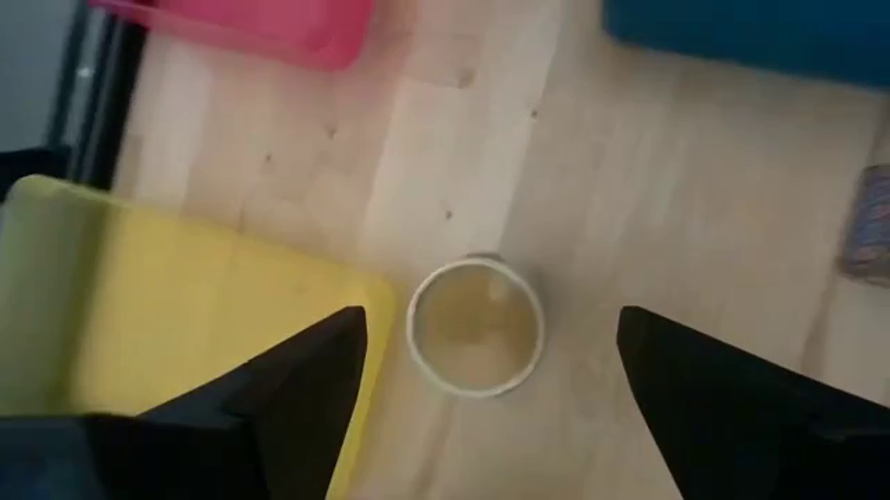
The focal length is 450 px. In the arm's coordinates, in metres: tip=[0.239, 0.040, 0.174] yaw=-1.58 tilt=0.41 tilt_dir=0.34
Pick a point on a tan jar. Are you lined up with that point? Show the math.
Tan jar: at (474, 329)
Where the gripper would land: (502, 308)
Offset right in the image ~ -0.012 m
Offset up in the image ~ -0.009 m
Image right, in the arm's axes = (cos(yaw), sin(yaw)) = (cos(-1.58), sin(-1.58)) = (-0.009, -1.000)
Image up, in the arm's axes = (-sin(yaw), cos(yaw)) = (1.000, -0.009)
Move = offset right * image right + offset up * image up = -0.012 * (-0.009, -1.000) + (-0.009) * (1.000, -0.009) = (-0.009, 0.012) m
New position = tip + move = (0.239, 0.040) + (-0.009, 0.012) = (0.230, 0.052) m
Distance to move = sqrt((-0.009)**2 + 0.012**2) = 0.015 m
Lined up (within 0.02 m)? 0.015 < 0.02, so yes
